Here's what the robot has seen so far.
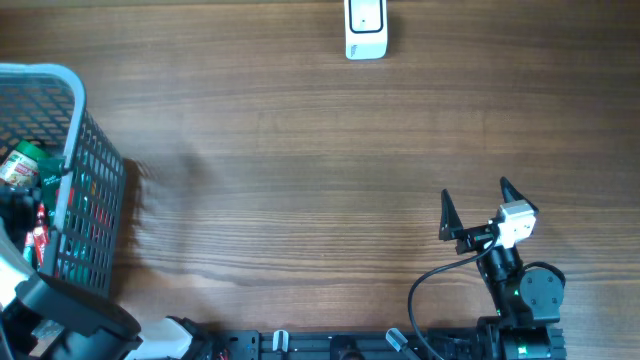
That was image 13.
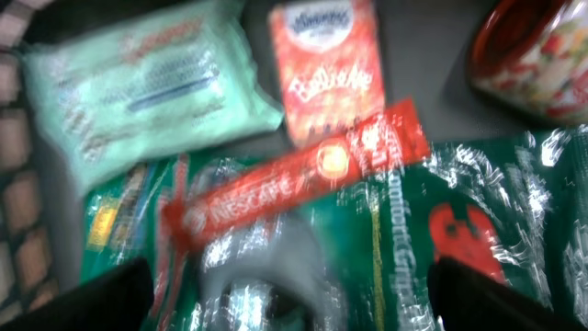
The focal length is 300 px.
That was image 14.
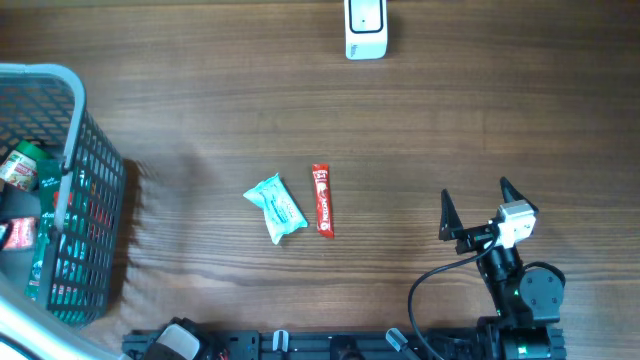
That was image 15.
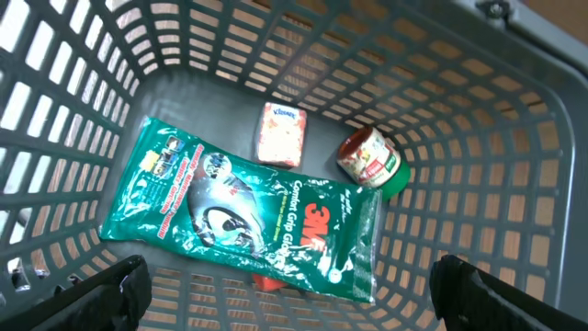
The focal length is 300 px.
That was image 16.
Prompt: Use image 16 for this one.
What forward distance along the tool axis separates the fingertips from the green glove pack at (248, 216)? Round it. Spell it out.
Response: Eight inches.

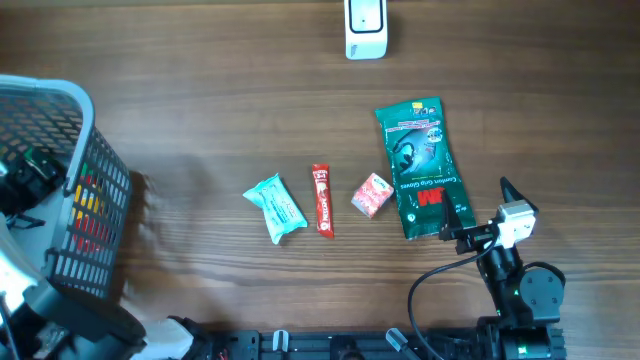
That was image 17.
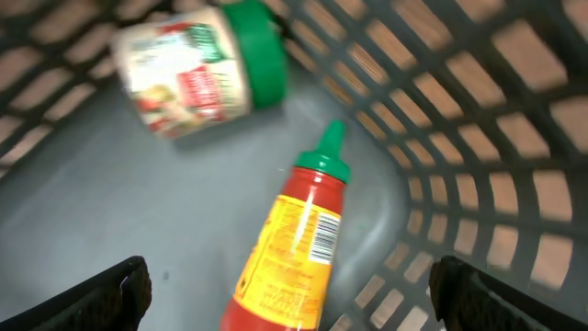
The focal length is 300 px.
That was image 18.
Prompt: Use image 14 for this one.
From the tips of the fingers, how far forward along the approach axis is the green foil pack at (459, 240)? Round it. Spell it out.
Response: Two inches.

